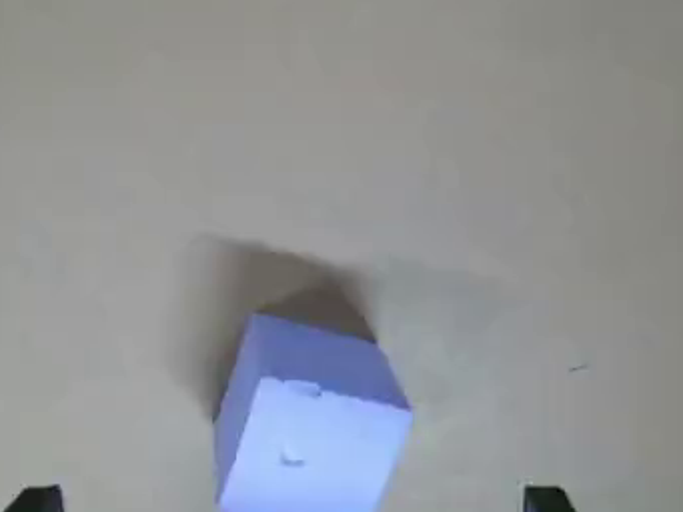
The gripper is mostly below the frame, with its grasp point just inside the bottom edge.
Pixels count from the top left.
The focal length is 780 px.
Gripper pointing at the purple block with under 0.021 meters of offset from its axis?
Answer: No.
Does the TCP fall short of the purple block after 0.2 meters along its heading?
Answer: No.
